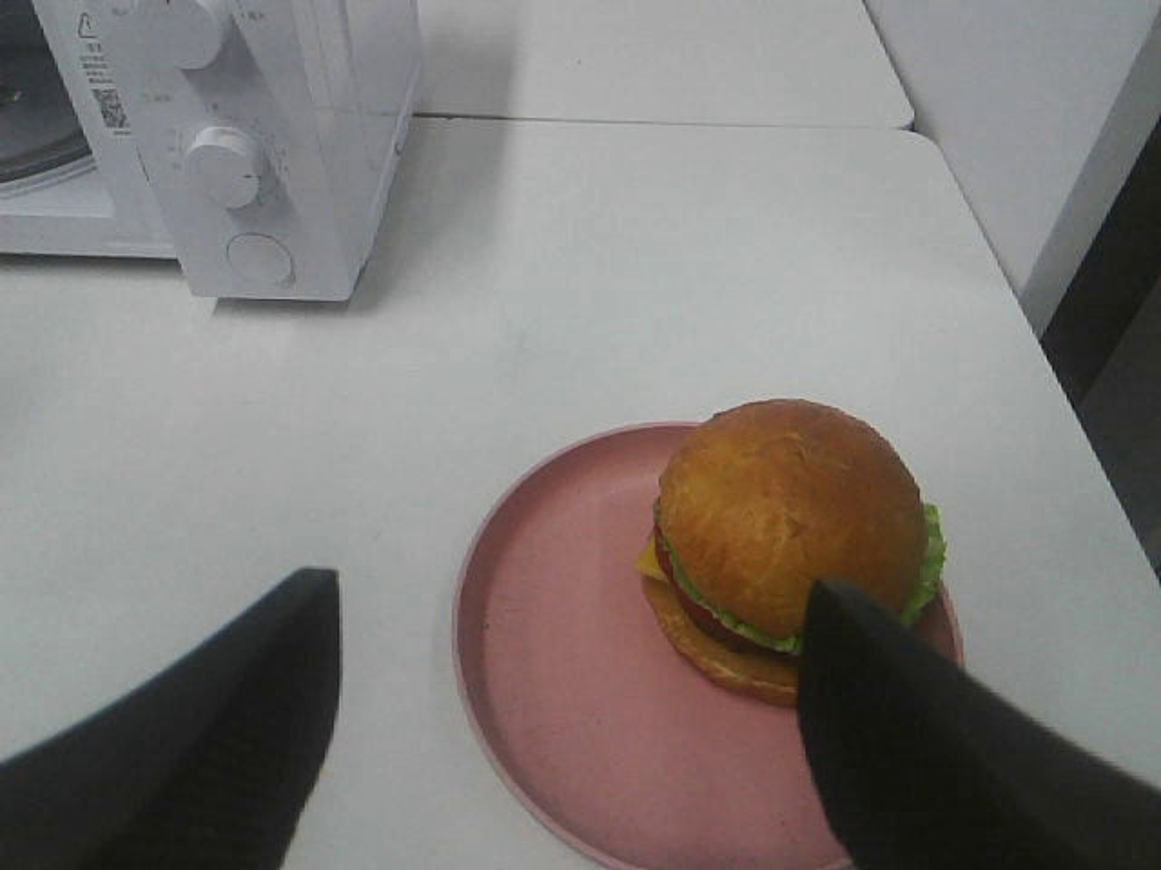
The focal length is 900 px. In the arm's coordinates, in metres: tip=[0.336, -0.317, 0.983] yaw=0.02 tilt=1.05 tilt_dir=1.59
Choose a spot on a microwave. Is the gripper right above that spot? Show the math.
Microwave: at (224, 136)
Where the gripper would land: below the image
Gap right in the image ~ -0.164 m
Gap up in the image ~ 0.328 m
Image right, in the arm's axes = (cos(yaw), sin(yaw)) = (cos(0.02), sin(0.02)) = (1.000, 0.020)
Image up, in the arm's axes = (-sin(yaw), cos(yaw)) = (-0.020, 1.000)
Move = gap right * image right + gap up * image up = -0.164 * (1.000, 0.020) + 0.328 * (-0.020, 1.000) = (-0.171, 0.325) m
New position = tip + move = (0.336, -0.317) + (-0.171, 0.325) = (0.165, 0.008) m
Length of the move = sqrt((-0.171)**2 + 0.325**2) = 0.367 m
Lined up (within 0.02 m)? 0.367 >= 0.02, so no
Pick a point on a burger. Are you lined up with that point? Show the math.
Burger: at (784, 497)
Where the gripper would land: below the image
Gap right in the image ~ 0.080 m
Gap up in the image ~ 0.126 m
Image right, in the arm's axes = (cos(yaw), sin(yaw)) = (cos(0.02), sin(0.02)) = (1.000, 0.020)
Image up, in the arm's axes = (-sin(yaw), cos(yaw)) = (-0.020, 1.000)
Move = gap right * image right + gap up * image up = 0.080 * (1.000, 0.020) + 0.126 * (-0.020, 1.000) = (0.077, 0.128) m
New position = tip + move = (0.336, -0.317) + (0.077, 0.128) = (0.413, -0.189) m
Length of the move = sqrt(0.077**2 + 0.128**2) = 0.149 m
Lined up (within 0.02 m)? 0.149 >= 0.02, so no
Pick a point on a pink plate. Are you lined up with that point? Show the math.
Pink plate: at (655, 769)
Where the gripper would land: below the image
Gap right in the image ~ 0.038 m
Gap up in the image ~ 0.060 m
Image right, in the arm's axes = (cos(yaw), sin(yaw)) = (cos(0.02), sin(0.02)) = (1.000, 0.020)
Image up, in the arm's axes = (-sin(yaw), cos(yaw)) = (-0.020, 1.000)
Move = gap right * image right + gap up * image up = 0.038 * (1.000, 0.020) + 0.060 * (-0.020, 1.000) = (0.037, 0.061) m
New position = tip + move = (0.336, -0.317) + (0.037, 0.061) = (0.373, -0.256) m
Length of the move = sqrt(0.037**2 + 0.061**2) = 0.071 m
Lined up (within 0.02 m)? 0.071 >= 0.02, so no
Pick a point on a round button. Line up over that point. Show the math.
Round button: at (260, 258)
Where the gripper would land: below the image
Gap right in the image ~ -0.165 m
Gap up in the image ~ 0.330 m
Image right, in the arm's axes = (cos(yaw), sin(yaw)) = (cos(0.02), sin(0.02)) = (1.000, 0.020)
Image up, in the arm's axes = (-sin(yaw), cos(yaw)) = (-0.020, 1.000)
Move = gap right * image right + gap up * image up = -0.165 * (1.000, 0.020) + 0.330 * (-0.020, 1.000) = (-0.172, 0.327) m
New position = tip + move = (0.336, -0.317) + (-0.172, 0.327) = (0.164, 0.010) m
Length of the move = sqrt((-0.172)**2 + 0.327**2) = 0.369 m
Lined up before moving (within 0.02 m)? 0.369 >= 0.02, so no
